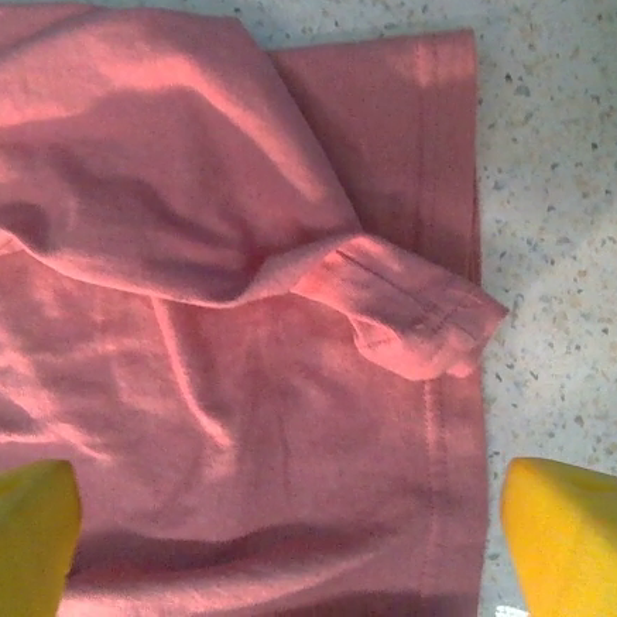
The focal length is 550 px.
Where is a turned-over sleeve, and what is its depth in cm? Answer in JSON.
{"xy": [414, 307], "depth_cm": 18.1}
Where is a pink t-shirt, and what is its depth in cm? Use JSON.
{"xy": [182, 294], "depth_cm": 19.5}
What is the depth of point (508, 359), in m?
0.197
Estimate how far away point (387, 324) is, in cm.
17.8
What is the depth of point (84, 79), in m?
0.212
